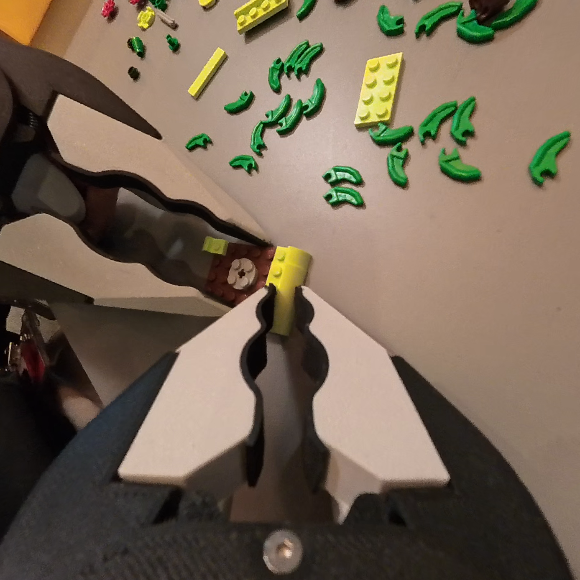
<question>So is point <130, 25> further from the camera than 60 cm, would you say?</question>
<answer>no</answer>
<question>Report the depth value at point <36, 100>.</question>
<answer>13.8 cm</answer>
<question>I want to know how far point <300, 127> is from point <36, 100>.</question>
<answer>11.4 cm</answer>
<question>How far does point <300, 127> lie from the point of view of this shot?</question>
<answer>18.3 cm</answer>
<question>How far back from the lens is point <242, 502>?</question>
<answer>14.5 cm</answer>
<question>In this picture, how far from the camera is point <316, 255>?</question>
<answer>16.0 cm</answer>
